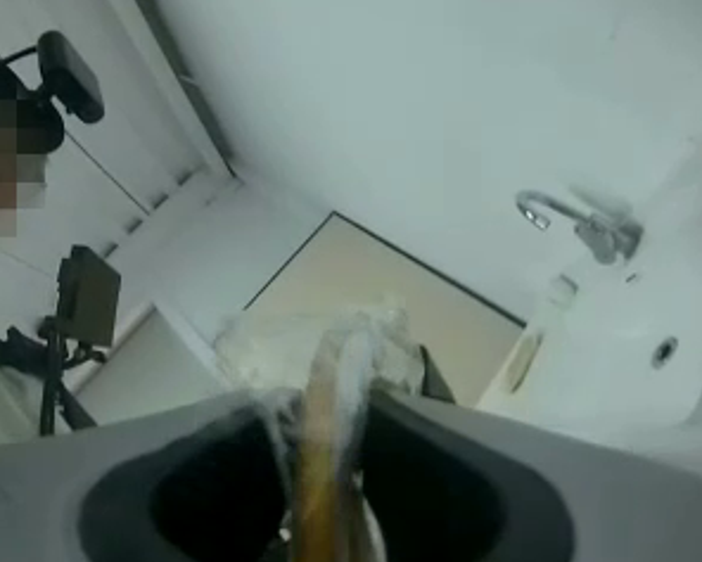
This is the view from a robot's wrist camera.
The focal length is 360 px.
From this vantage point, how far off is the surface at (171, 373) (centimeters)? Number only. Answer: 215.6
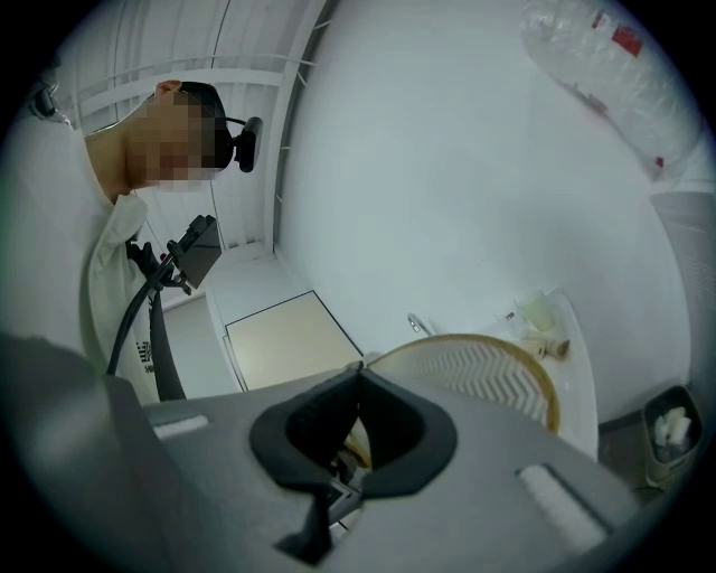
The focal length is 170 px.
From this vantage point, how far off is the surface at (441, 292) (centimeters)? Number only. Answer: 65.1
